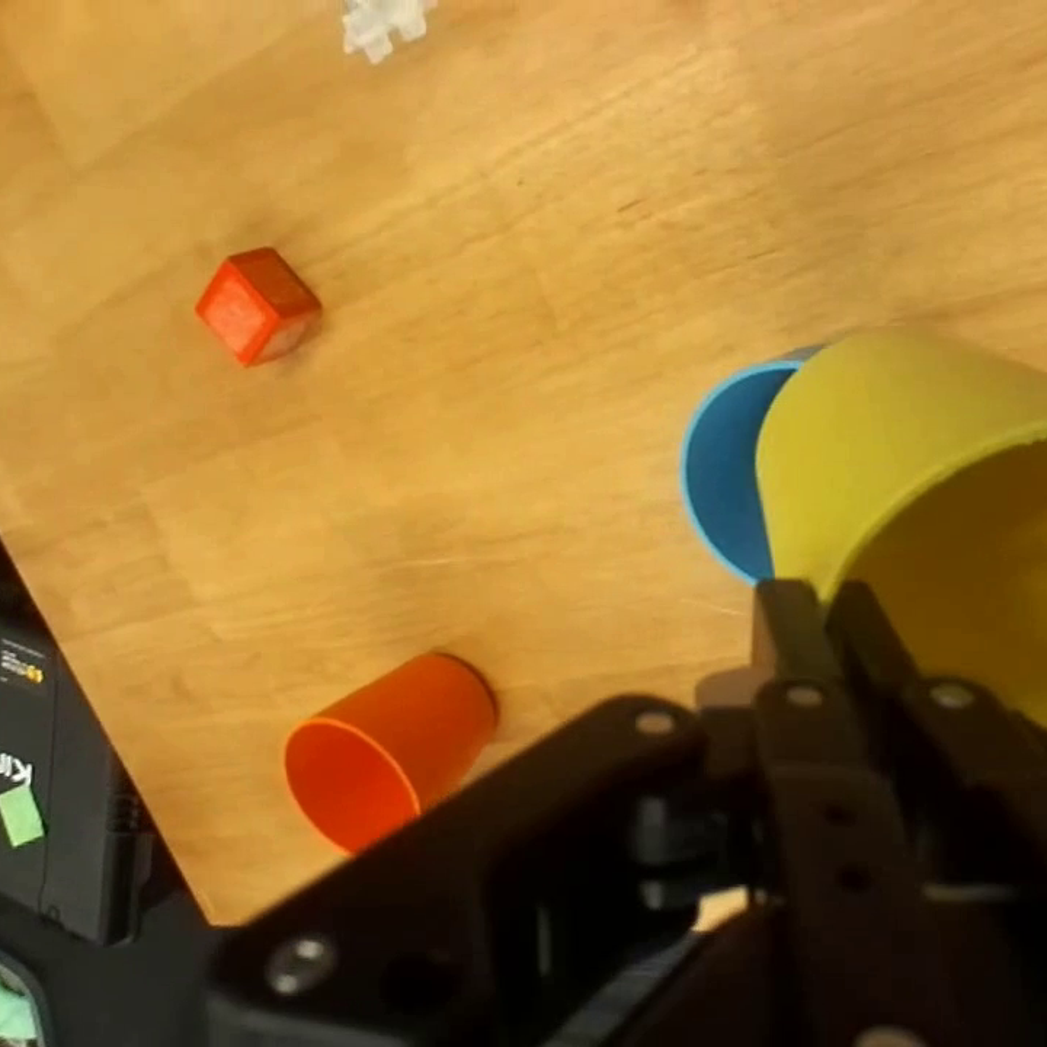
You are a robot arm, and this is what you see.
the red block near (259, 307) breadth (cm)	5
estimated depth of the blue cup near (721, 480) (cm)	35
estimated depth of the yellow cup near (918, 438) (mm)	166
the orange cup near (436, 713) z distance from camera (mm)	495
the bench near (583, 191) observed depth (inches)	16
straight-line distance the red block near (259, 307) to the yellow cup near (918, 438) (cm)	37
